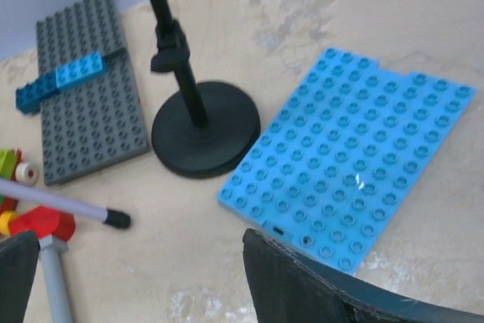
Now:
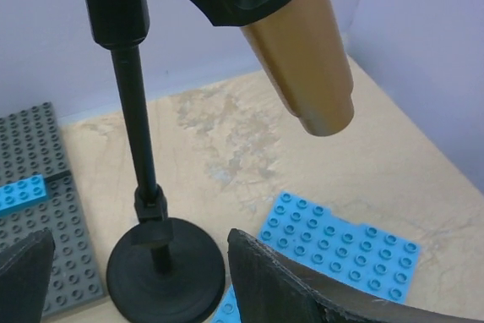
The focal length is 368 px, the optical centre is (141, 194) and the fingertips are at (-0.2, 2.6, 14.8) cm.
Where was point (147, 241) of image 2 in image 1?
[162, 70]
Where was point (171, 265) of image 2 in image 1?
[208, 120]
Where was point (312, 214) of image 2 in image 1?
[357, 66]
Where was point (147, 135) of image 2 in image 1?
out of view
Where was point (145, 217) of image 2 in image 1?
[162, 46]
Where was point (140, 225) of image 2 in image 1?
[159, 54]
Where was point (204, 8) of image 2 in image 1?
out of view
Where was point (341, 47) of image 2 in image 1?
out of view
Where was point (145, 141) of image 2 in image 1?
out of view
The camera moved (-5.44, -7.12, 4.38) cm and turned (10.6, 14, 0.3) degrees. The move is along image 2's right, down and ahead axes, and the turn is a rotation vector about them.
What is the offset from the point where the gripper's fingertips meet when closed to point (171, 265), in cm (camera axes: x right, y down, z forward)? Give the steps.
Match in image 1: (208, 120)
Lens distortion: small
Without the rotation = (208, 120) rotated by (-10.6, -14, -0.3) degrees = (116, 190)
Shift in y = 190 - 265 = -75 px
Pixels from centre = 190 - 194 = -4 px
Depth = (focal length * move down - pixels from centre * move ahead) / shift = (368 * (-7.12) - (-4) * 4.38) / (-75) = (-2620.16 - (-17.52)) / (-75) = -2602.64 / (-75) = 34.7 cm
Right of the camera = (x - centre x) * depth / focal length = (171 - 141) * 34.7 / 368 = 2.8 cm
Down from the camera = (y - centre y) * depth / focal length = (265 - 194) * 34.7 / 368 = 6.7 cm
Offset = (right, down, depth) - fingertips = (2.8, 6.7, 34.7) - (-0.2, 2.6, 14.8) = (3.0, 4.1, 19.9) cm
Between the fingers? no
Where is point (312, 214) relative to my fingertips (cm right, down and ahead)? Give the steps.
Match in image 1: (357, 66)
Lens distortion: small
Without the rotation = (357, 66) rotated by (-10.6, -14, -0.3) degrees = (243, 147)
Shift in x = 243 - 312 = -69 px
Pixels from centre = 243 - 141 = 102 px
Depth = (focal length * move right - pixels from centre * move ahead) / shift = (368 * (-5.44) - 102 * 4.38) / (-69) = (-2001.92 - 446.76) / (-69) = -2448.68 / (-69) = 35.5 cm
Right of the camera ≈ 16.7 cm
Down from the camera ≈ 1.9 cm
Offset = (right, down, depth) - fingertips = (16.7, 1.9, 35.5) - (-0.2, 2.6, 14.8) = (16.9, -0.7, 20.7) cm
Between the fingers? no
